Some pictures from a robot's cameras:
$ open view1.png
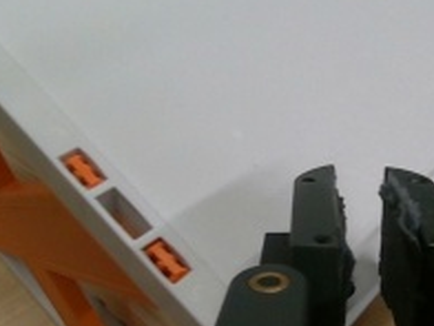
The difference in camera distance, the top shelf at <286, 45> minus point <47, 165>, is 3.5 cm.
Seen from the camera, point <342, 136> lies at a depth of 12.9 cm.
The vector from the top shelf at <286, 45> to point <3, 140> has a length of 9.0 cm.
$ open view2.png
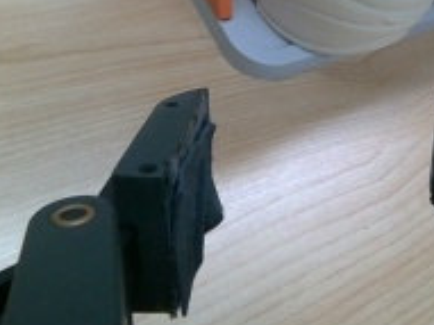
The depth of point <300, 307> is 19.5 cm.
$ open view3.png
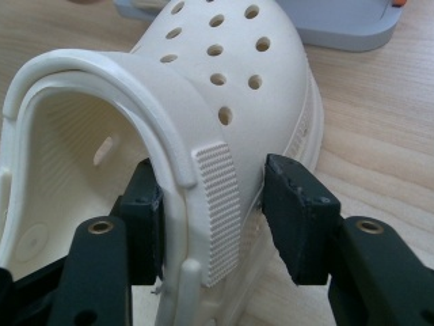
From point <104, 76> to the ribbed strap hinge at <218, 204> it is 4.3 cm.
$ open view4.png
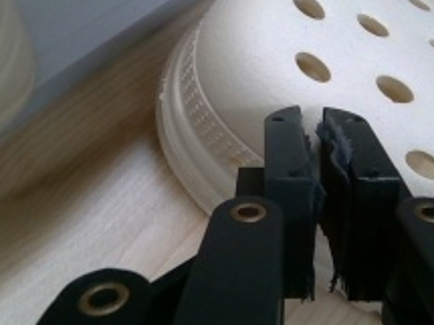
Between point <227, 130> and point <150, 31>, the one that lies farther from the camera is point <150, 31>.
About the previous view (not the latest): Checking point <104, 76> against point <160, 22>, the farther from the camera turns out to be point <160, 22>.
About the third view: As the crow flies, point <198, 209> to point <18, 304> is 4.3 cm.
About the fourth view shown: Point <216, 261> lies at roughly 6.2 cm from the camera.
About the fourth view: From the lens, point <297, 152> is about 8.0 cm away.
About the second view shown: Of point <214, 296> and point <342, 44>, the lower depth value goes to point <214, 296>.
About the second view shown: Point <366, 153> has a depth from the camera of 23.1 cm.
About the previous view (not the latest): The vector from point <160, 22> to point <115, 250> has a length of 12.5 cm.
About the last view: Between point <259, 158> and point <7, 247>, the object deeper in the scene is point <7, 247>.
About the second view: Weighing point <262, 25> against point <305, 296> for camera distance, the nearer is point <305, 296>.
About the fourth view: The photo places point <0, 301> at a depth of 13.6 cm.
